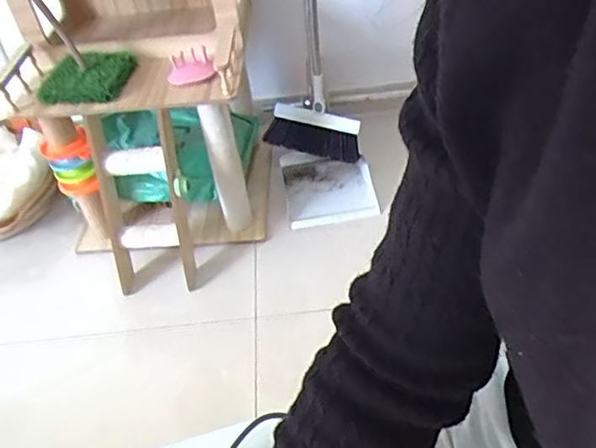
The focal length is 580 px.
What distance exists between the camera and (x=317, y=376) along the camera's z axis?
36.7 centimetres

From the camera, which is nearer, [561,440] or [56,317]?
[561,440]

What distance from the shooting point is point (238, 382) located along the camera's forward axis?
202.6 cm

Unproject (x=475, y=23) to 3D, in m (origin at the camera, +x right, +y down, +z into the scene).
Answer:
(0.064, -0.073, 0.209)

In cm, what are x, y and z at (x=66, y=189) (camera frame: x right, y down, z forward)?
(-53.1, -8.0, 132.5)

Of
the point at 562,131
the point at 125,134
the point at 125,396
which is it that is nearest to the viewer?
the point at 562,131

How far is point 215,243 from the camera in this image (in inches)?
55.37

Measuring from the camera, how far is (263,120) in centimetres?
170.1

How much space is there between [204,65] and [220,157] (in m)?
0.205

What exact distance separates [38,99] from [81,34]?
0.687ft

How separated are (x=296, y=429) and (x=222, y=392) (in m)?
1.718

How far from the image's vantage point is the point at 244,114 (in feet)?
5.211

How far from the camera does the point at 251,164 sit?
155.7cm

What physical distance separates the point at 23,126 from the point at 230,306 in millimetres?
789

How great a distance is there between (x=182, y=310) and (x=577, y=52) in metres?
1.181

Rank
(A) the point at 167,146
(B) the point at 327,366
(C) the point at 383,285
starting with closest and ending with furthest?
(C) the point at 383,285
(B) the point at 327,366
(A) the point at 167,146

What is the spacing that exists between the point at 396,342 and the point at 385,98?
137.8cm

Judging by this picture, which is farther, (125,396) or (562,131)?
(125,396)

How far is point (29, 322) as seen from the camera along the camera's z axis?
1.254 metres

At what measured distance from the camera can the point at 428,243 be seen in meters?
0.299

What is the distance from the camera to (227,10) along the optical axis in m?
1.247

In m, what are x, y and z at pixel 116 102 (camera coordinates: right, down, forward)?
(-0.379, -0.254, 1.205)

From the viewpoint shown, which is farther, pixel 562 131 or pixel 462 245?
pixel 462 245
